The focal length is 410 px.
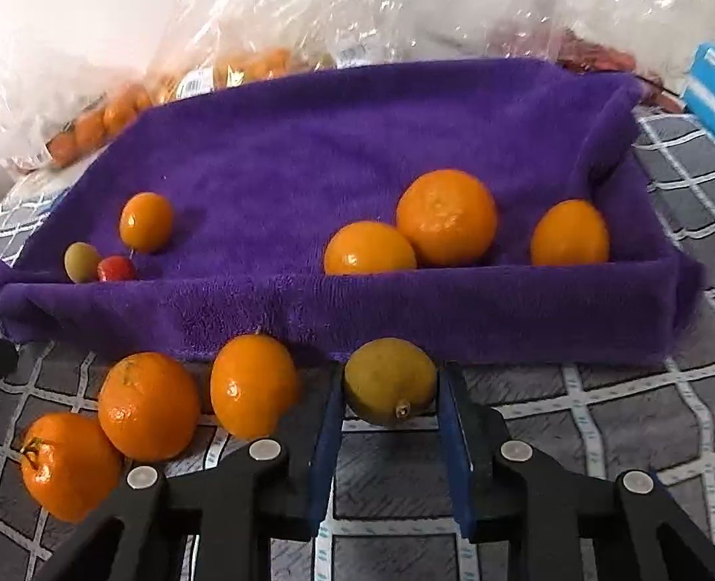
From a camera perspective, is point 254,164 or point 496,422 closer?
point 496,422

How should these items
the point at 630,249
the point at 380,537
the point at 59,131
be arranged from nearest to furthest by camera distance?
the point at 380,537
the point at 630,249
the point at 59,131

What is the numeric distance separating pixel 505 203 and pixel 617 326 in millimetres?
90

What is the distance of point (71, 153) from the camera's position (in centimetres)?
35.8

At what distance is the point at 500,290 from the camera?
0.119 m

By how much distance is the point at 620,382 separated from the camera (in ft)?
0.390

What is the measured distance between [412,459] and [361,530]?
1.12 inches

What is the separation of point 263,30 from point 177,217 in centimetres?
21.4

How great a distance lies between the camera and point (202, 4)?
0.996 ft

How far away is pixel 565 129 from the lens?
181 mm

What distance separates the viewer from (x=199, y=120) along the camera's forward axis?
11.33 inches

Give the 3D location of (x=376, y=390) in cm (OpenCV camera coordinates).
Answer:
(0.5, 2.6, 10.5)

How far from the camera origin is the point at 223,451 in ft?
0.435

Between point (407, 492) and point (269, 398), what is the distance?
5.1 centimetres

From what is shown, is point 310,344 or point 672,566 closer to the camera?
point 672,566

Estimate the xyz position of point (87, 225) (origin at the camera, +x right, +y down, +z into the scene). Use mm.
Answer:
(-183, -41, 229)

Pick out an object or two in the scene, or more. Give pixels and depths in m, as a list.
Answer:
- purple towel-lined tray (317, 152): 0.247 m
- small red fruit (117, 269): 0.179 m
- yellow-green lemon (391, 381): 0.105 m

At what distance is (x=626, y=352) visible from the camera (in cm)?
11.8
